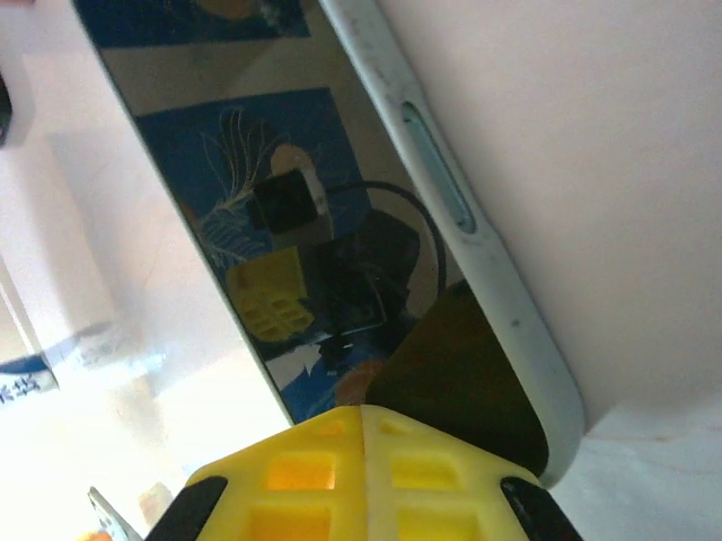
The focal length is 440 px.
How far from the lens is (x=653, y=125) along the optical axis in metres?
0.052

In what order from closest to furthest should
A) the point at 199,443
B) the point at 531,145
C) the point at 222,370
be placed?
the point at 531,145, the point at 222,370, the point at 199,443

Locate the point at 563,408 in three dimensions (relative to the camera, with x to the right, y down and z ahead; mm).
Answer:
(31, 21, 67)

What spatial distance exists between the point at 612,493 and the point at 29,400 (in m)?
0.525

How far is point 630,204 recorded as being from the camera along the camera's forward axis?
0.056m

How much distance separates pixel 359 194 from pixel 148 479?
32.5 cm

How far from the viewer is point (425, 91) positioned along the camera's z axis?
0.069 meters

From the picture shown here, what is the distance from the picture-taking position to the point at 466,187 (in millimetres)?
68

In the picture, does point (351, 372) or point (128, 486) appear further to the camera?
point (128, 486)

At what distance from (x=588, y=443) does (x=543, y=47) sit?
0.061 metres

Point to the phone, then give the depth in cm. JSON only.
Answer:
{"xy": [337, 225], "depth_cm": 8.7}

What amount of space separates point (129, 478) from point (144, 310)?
25.6cm

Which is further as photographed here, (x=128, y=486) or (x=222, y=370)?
(x=128, y=486)

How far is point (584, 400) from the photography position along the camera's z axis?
7.0 centimetres

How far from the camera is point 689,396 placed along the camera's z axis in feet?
0.194

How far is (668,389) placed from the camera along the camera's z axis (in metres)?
0.061

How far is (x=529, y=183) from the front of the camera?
6.4cm

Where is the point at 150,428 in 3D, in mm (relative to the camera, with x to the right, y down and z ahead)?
(-123, 94, 260)
